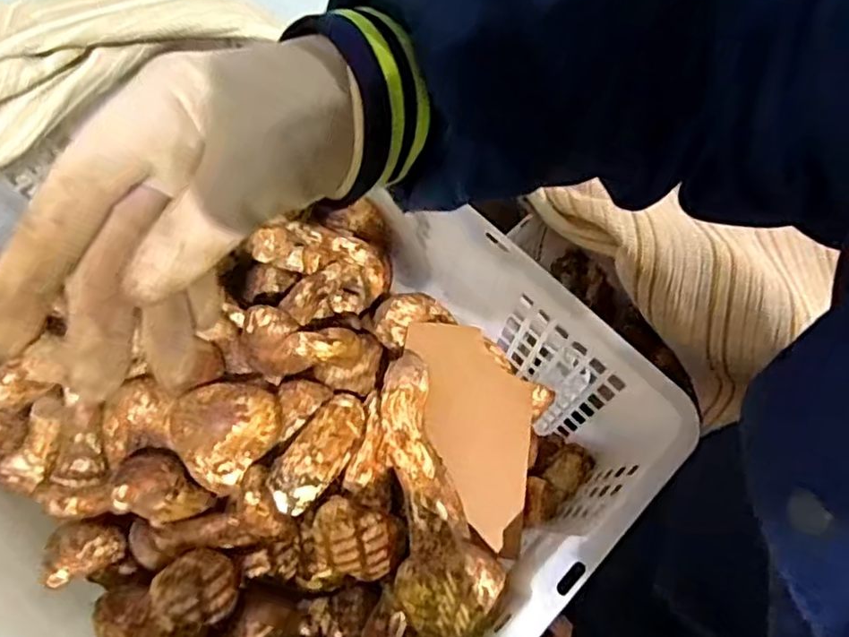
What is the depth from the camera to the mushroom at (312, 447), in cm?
37.9
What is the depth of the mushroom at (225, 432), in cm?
38.6
